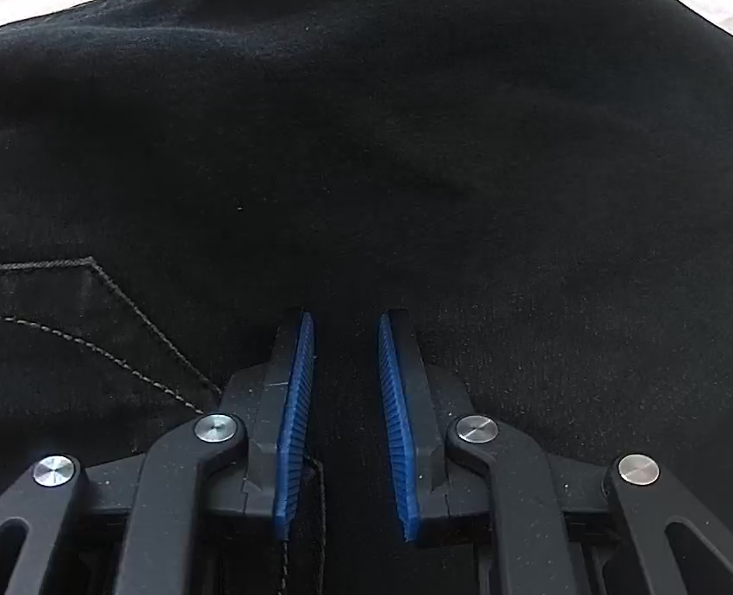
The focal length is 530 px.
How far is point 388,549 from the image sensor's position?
0.381 ft

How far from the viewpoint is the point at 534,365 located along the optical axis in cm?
13.6

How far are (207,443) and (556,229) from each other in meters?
0.110

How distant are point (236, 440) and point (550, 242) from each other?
10.3cm

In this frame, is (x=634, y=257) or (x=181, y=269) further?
(x=634, y=257)

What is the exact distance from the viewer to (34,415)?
96mm

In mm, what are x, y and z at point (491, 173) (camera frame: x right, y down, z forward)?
(35, -34, 141)

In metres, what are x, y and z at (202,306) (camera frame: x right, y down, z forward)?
(-0.038, 0.003, 0.119)

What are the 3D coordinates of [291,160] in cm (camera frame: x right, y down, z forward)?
(-1.8, -3.3, 12.5)

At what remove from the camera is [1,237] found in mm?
98

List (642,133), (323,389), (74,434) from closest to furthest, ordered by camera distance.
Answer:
1. (74,434)
2. (323,389)
3. (642,133)

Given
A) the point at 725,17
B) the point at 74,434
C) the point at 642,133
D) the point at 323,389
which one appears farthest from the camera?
the point at 725,17

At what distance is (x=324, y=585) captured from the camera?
11.2 cm

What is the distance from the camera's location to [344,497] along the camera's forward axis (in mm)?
118

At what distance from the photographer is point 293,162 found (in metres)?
0.125

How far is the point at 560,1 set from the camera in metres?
0.147

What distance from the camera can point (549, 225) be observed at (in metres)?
0.144

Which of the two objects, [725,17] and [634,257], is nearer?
[634,257]

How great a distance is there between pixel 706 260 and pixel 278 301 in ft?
0.471

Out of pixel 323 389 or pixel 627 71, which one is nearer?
pixel 323 389

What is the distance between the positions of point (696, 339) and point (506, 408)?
0.247 feet

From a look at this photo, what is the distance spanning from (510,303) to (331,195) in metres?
0.056
